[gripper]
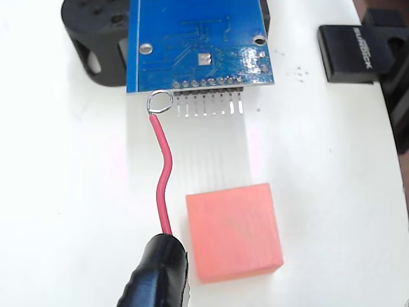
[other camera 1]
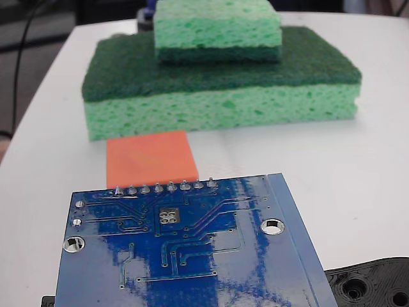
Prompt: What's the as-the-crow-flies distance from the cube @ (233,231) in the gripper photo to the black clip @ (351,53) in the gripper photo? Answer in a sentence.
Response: Measured point to point, the cube @ (233,231) in the gripper photo and the black clip @ (351,53) in the gripper photo are 7.2 inches apart.

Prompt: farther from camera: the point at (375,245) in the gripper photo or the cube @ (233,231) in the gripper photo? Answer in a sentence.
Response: Of the point at (375,245) in the gripper photo and the cube @ (233,231) in the gripper photo, the more remote from the camera is the point at (375,245) in the gripper photo.

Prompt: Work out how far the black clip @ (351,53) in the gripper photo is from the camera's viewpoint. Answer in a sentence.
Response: Looking through the camera, the black clip @ (351,53) in the gripper photo is about 13.4 inches away.

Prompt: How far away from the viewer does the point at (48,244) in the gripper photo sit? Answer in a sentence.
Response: The depth of the point at (48,244) in the gripper photo is 11.8 inches.

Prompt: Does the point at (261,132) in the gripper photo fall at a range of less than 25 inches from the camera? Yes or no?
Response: yes

